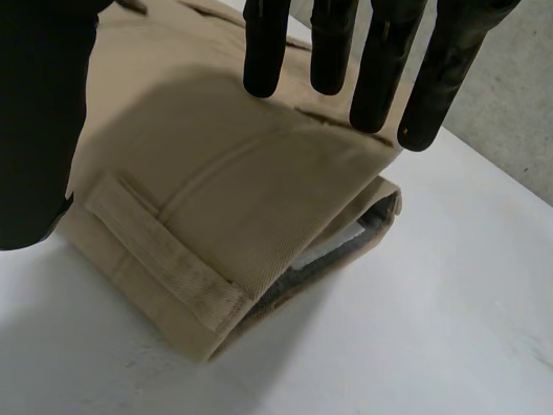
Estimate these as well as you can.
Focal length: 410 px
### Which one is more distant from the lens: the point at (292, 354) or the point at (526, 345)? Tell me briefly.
It would be the point at (526, 345).

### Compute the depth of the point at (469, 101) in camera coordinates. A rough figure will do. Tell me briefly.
57 cm, roughly.

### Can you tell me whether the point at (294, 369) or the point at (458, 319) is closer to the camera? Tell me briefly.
Should be the point at (294, 369).

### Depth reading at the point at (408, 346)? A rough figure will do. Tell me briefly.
I'd estimate 19 cm.

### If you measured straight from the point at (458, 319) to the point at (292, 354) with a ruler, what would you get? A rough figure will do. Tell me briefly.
12 cm

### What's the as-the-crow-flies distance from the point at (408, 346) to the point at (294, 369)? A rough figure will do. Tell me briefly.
Looks like 7 cm.

